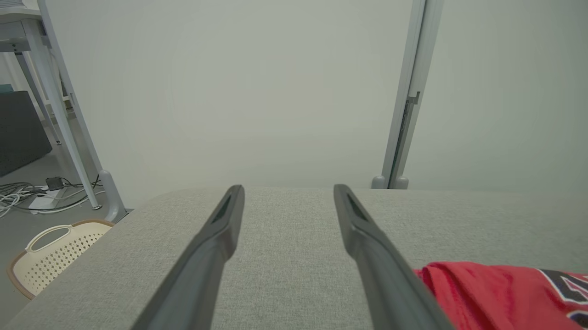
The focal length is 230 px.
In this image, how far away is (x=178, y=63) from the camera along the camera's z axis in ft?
2.084

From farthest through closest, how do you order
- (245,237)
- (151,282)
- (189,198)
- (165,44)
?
(165,44)
(189,198)
(245,237)
(151,282)

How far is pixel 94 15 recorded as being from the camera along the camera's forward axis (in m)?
0.580

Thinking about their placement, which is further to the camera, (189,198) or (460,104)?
(460,104)

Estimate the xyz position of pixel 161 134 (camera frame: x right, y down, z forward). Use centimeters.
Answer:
(-44.5, -13.5, 73.4)

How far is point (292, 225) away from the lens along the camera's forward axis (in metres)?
0.319

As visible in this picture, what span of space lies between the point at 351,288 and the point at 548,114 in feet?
2.769

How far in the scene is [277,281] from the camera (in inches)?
9.24

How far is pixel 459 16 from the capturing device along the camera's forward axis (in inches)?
21.52

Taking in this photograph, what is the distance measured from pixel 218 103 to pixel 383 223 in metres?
0.587

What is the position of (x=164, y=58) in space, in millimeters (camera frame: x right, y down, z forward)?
(-378, -335, 630)

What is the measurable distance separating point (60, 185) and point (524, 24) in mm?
1937

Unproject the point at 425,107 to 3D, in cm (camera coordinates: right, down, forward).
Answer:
(37.7, -19.5, 65.0)

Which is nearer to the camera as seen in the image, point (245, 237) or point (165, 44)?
point (245, 237)

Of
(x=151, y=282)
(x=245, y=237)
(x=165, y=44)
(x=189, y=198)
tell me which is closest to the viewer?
(x=151, y=282)

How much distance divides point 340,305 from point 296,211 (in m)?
0.164

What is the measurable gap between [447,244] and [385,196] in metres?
0.140

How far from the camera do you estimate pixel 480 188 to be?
74.3cm

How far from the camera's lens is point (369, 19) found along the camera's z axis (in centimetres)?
56.6

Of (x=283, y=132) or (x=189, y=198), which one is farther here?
(x=283, y=132)

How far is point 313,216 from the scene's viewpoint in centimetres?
34.1

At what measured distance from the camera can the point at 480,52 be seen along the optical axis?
1.889ft

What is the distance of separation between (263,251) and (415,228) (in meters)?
0.207
